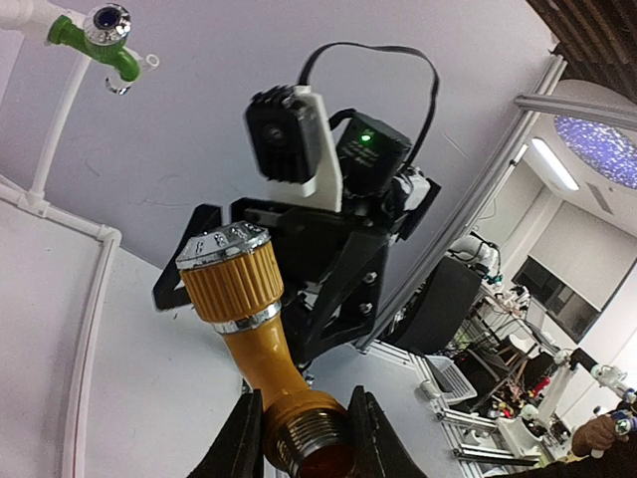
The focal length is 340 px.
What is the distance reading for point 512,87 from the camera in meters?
0.642

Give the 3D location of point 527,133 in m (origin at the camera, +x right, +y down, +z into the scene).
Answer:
(0.507, -0.231, 0.659)

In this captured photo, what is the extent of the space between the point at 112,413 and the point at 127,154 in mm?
492

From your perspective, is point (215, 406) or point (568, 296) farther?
point (568, 296)

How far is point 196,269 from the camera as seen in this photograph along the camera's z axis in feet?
0.334

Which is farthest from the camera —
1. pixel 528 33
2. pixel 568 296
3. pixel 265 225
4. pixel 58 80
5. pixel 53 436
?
pixel 568 296

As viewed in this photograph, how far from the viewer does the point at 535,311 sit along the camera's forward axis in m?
2.261

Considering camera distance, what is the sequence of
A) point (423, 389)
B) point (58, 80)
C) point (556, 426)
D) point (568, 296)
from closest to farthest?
point (58, 80) < point (423, 389) < point (556, 426) < point (568, 296)

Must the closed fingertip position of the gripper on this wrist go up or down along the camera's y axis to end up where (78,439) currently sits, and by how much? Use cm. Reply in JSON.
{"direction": "down", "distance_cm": 19.0}

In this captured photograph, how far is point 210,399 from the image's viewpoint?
467mm

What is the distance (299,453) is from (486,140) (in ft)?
2.575

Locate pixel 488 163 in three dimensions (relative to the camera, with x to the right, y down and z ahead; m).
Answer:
(0.413, -0.160, 0.703)

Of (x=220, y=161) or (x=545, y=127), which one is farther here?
(x=545, y=127)

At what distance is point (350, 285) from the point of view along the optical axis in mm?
173

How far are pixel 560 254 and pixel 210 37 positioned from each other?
593.1cm

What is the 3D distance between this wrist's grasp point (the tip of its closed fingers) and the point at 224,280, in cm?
4.6

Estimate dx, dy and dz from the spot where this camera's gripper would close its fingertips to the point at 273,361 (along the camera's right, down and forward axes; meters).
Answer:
(-0.013, -0.009, 0.013)

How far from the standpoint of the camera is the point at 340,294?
16.7cm

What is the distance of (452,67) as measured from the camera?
24.23 inches

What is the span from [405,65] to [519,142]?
1.069 ft

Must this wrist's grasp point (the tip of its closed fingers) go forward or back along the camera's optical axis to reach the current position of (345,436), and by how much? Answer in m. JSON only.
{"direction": "back", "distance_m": 0.024}

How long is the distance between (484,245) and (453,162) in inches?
57.68

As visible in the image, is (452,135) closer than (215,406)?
No

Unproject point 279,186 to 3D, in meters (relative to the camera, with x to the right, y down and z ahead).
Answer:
(-0.019, -0.029, 0.212)

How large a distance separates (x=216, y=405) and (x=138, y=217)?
1.394 feet

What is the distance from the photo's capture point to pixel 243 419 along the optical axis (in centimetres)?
7.9

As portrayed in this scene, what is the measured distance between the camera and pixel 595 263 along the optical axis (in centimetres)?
387.8
